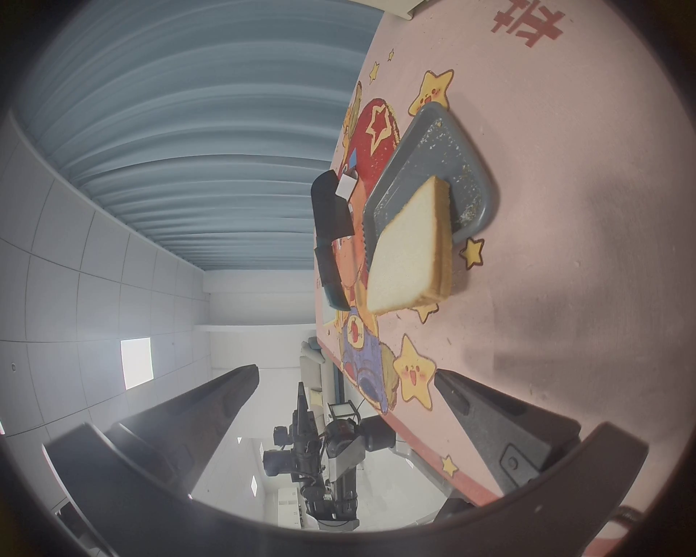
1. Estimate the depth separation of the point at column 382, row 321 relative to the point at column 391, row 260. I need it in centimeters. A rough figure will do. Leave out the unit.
7
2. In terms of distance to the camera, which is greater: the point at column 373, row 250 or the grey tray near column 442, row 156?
point at column 373, row 250
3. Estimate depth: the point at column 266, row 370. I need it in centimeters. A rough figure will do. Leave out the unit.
386
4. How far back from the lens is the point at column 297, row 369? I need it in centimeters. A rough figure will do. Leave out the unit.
403
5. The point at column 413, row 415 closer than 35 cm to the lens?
yes
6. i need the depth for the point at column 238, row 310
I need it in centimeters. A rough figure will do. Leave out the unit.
373
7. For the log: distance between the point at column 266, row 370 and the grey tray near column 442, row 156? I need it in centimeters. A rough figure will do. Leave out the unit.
476
